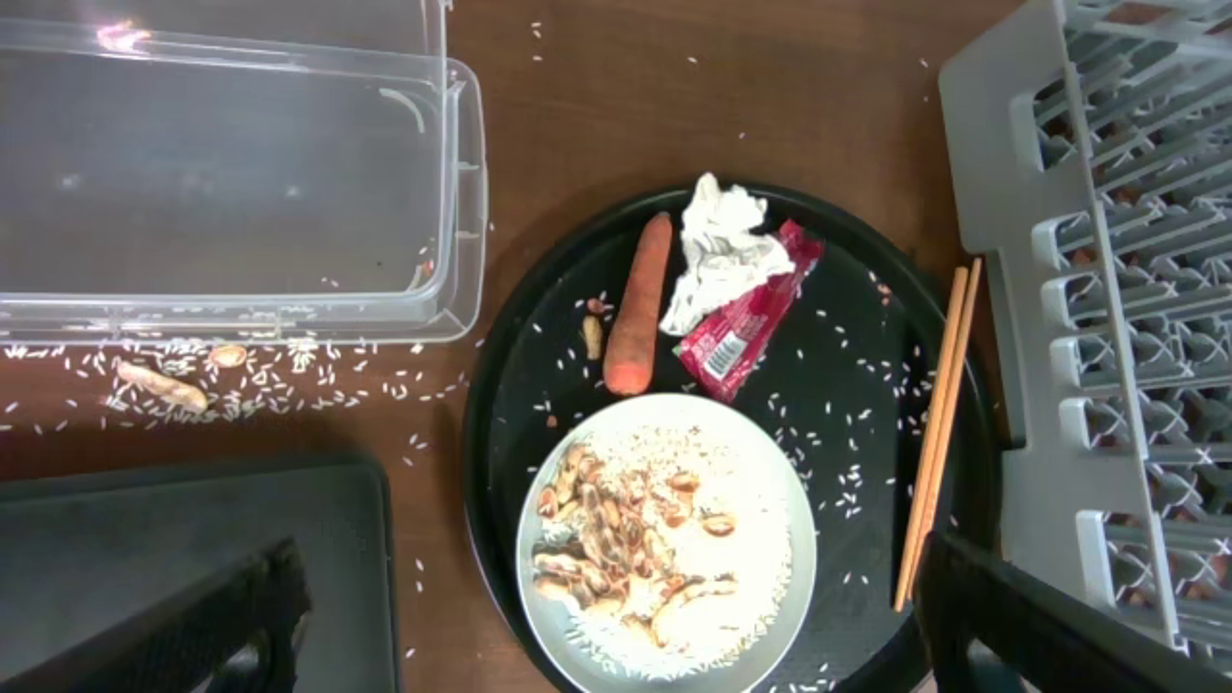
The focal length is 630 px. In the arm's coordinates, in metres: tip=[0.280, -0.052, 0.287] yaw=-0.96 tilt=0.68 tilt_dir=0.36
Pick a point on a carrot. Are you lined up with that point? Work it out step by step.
Carrot: pixel (630, 343)
Spot straight below the gripper: (515, 498)
Gap right in the image ≈ 0.064 m
Gap up in the image ≈ 0.093 m
Image right, in the arm's axes = (cos(yaw), sin(yaw)) = (cos(-0.96), sin(-0.96)) = (0.574, -0.819)
Image up, in the arm's axes = (-sin(yaw), cos(yaw)) = (0.819, 0.574)
Move = gap right × image right + gap up × image up = 0.064 × (0.574, -0.819) + 0.093 × (0.819, 0.574) = (0.113, 0.001) m
New position = tip + move = (0.280, -0.052) + (0.113, 0.001) = (0.393, -0.051) m
Length of the move = √(0.113² + 0.001²) = 0.113 m
Lined up (within 0.02 m)? 0.113 ≥ 0.02, so no
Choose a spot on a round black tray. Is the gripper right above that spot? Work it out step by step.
Round black tray: pixel (857, 647)
Spot straight below the gripper: (515, 498)
Gap right in the image ≈ 0.227 m
Gap up in the image ≈ -0.096 m
Image right, in the arm's axes = (cos(yaw), sin(yaw)) = (cos(-0.96), sin(-0.96)) = (0.574, -0.819)
Image up, in the arm's axes = (-sin(yaw), cos(yaw)) = (0.819, 0.574)
Move = gap right × image right + gap up × image up = 0.227 × (0.574, -0.819) + (-0.096) × (0.819, 0.574) = (0.052, -0.241) m
New position = tip + move = (0.280, -0.052) + (0.052, -0.241) = (0.332, -0.293) m
Length of the move = √(0.052² + (-0.241)²) = 0.247 m
Lined up (within 0.02 m)? 0.247 ≥ 0.02, so no
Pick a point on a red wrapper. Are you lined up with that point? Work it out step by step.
Red wrapper: pixel (720, 349)
Spot straight below the gripper: (515, 498)
Gap right in the image ≈ 0.130 m
Gap up in the image ≈ 0.097 m
Image right, in the arm's axes = (cos(yaw), sin(yaw)) = (cos(-0.96), sin(-0.96)) = (0.574, -0.819)
Image up, in the arm's axes = (-sin(yaw), cos(yaw)) = (0.819, 0.574)
Move = gap right × image right + gap up × image up = 0.130 × (0.574, -0.819) + 0.097 × (0.819, 0.574) = (0.154, -0.051) m
New position = tip + move = (0.280, -0.052) + (0.154, -0.051) = (0.434, -0.103) m
Length of the move = √(0.154² + (-0.051)²) = 0.162 m
Lined up (within 0.02 m)? 0.162 ≥ 0.02, so no
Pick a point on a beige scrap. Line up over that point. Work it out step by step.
Beige scrap: pixel (178, 393)
Spot straight below the gripper: (515, 498)
Gap right in the image ≈ -0.193 m
Gap up in the image ≈ 0.056 m
Image right, in the arm's axes = (cos(yaw), sin(yaw)) = (cos(-0.96), sin(-0.96)) = (0.574, -0.819)
Image up, in the arm's axes = (-sin(yaw), cos(yaw)) = (0.819, 0.574)
Move = gap right × image right + gap up × image up = -0.193 × (0.574, -0.819) + 0.056 × (0.819, 0.574) = (-0.065, 0.190) m
New position = tip + move = (0.280, -0.052) + (-0.065, 0.190) = (0.215, 0.138) m
Length of the move = √((-0.065)² + 0.190²) = 0.201 m
Lined up already (within 0.02 m)? 0.201 ≥ 0.02, so no
